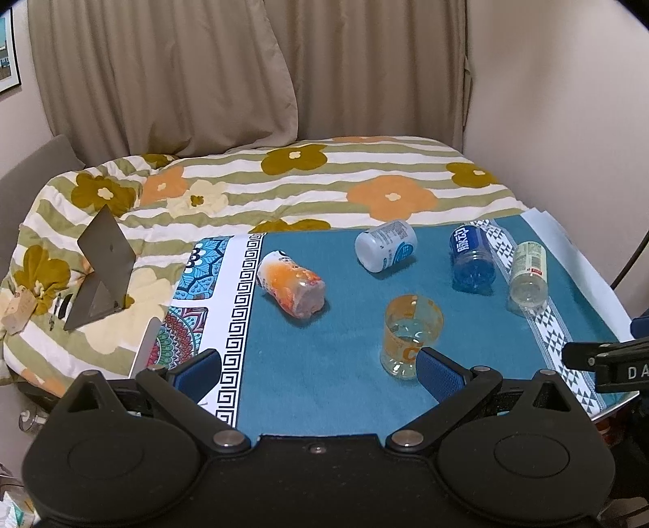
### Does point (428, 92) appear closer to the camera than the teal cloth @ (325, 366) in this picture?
no

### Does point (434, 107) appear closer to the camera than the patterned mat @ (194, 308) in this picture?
no

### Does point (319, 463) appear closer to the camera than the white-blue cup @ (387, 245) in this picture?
yes

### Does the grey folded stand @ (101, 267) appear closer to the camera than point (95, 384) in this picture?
no

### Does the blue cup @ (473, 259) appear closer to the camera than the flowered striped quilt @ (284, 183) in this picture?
yes

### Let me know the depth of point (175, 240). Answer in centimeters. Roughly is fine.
85 cm

